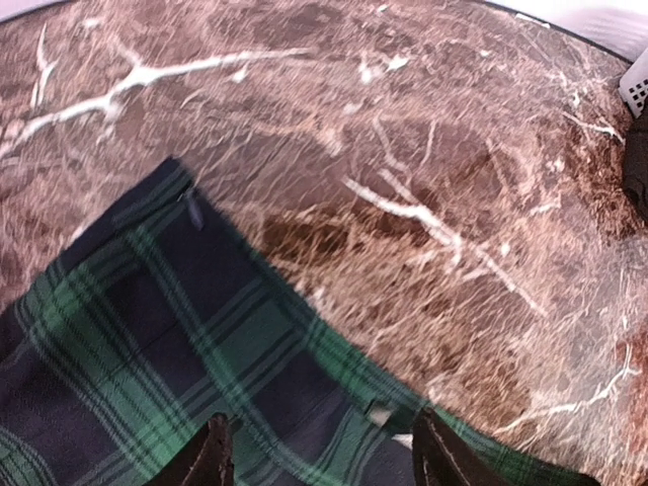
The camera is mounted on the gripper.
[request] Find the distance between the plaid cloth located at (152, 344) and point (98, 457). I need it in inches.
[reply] I get 2.5 in.
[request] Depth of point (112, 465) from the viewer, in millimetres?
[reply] Roughly 119 mm from the viewpoint.
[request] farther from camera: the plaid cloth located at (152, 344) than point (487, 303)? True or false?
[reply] false
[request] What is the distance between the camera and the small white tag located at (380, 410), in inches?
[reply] It's roughly 6.3 in from the lens.
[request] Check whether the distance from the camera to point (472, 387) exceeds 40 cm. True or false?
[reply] false
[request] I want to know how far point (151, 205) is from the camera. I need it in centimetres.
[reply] Somewhere near 15.0 cm.
